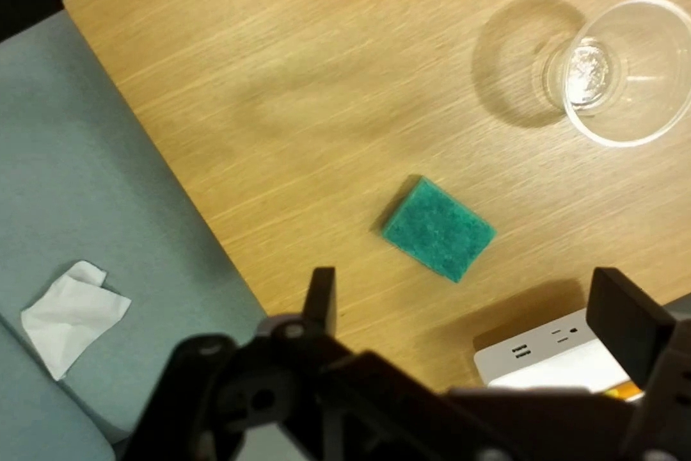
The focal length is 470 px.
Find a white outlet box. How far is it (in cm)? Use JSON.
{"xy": [555, 360], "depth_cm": 38.6}
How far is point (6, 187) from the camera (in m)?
0.639
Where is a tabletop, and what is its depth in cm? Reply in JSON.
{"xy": [235, 147], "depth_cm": 38.7}
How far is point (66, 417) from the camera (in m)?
0.697
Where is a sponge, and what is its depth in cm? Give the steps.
Pixel: (439, 231)
Endpoints: (413, 258), (456, 200)
Size in the image = √((456 - 413)² + (258 - 200)²) = 72 px
True size ≈ 6.2 cm
Depth = focal length × true size / size in the image = 470 × 6.2 / 72 = 40.5 cm
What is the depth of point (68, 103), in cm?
61.1
